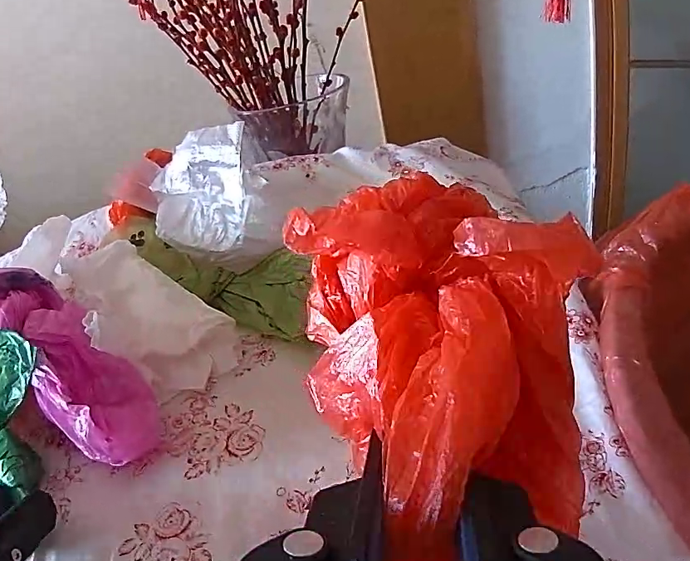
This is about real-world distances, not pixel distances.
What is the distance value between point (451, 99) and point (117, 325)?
0.67 m

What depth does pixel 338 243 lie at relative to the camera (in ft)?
0.41

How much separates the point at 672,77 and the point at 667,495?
123.0cm

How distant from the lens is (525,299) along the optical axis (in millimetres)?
107

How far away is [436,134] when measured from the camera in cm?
79.1

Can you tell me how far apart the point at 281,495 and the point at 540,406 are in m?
0.11

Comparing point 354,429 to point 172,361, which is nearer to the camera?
point 354,429

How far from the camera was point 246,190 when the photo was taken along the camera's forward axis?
0.26m

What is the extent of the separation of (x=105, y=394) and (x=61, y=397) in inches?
0.79

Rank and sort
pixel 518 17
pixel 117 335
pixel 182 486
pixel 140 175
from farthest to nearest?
pixel 518 17, pixel 140 175, pixel 117 335, pixel 182 486

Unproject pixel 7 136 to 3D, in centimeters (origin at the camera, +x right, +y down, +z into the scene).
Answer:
(-65.7, -28.2, 80.3)

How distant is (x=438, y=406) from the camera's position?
0.305 feet

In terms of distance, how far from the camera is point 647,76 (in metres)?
0.99

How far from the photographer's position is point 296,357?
0.24m

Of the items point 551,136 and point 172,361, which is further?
point 551,136

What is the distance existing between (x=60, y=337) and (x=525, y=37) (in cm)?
76.0

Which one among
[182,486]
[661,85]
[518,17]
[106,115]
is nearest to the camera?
[182,486]

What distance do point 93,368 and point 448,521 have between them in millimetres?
181

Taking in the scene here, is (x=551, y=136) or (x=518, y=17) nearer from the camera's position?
(x=518, y=17)

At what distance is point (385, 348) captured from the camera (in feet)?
0.36

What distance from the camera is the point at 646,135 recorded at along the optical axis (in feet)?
3.56

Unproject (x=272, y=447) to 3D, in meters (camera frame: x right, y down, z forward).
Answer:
(-0.030, 0.067, 0.198)

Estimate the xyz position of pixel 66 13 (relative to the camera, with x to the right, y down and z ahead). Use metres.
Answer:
(-0.483, -0.449, 0.685)
